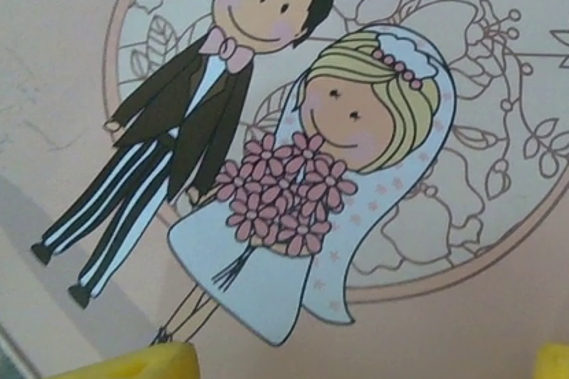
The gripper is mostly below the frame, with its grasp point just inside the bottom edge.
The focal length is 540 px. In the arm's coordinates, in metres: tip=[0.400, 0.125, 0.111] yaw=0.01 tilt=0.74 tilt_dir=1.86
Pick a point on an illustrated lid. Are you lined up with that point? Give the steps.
Illustrated lid: pixel (470, 48)
Spot straight below the gripper: (378, 364)
Gap right in the picture ≈ 0.021 m
Gap up in the picture ≈ 0.062 m
Picture right, in the arm's axes = (cos(yaw), sin(yaw)) = (cos(0.01), sin(0.01)) = (1.000, 0.010)
Picture up, in the arm's axes = (-sin(yaw), cos(yaw)) = (-0.010, 1.000)
Move = gap right * picture right + gap up * picture up = 0.021 * (1.000, 0.010) + 0.062 * (-0.010, 1.000) = (0.020, 0.062) m
Goal = tip + move = (0.400, 0.125) + (0.020, 0.062) = (0.420, 0.187) m
Length of the move = sqrt(0.020^2 + 0.062^2) = 0.065 m
Lined up (within 0.02 m)? 0.065 >= 0.02, so no
